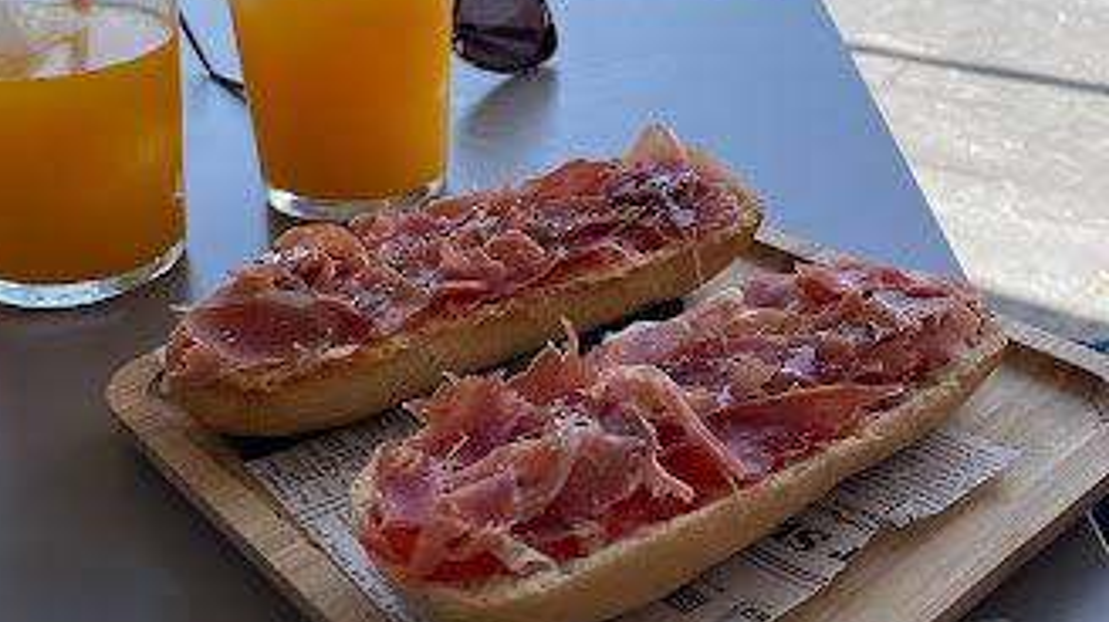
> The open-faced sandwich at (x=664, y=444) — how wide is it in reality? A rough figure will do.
6 cm
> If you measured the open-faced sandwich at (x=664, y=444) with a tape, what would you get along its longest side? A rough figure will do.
16 cm
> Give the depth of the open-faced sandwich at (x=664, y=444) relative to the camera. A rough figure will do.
47 cm
